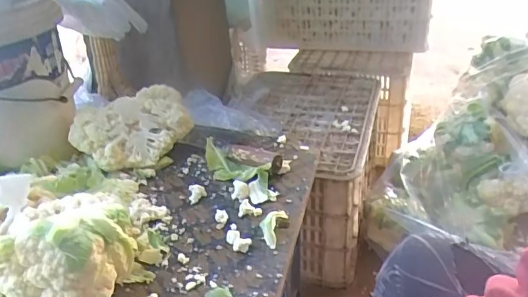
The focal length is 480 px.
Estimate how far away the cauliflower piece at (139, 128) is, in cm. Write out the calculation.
Edge pixels: (75, 148), (190, 114)
True span ≈ 18.8 cm
Span in the image = √((190 - 75)² + (148 - 114)²) = 120 px
Depth = focal length · true span / span in the image = 480 · 18.8 / 120 = 75.2 cm
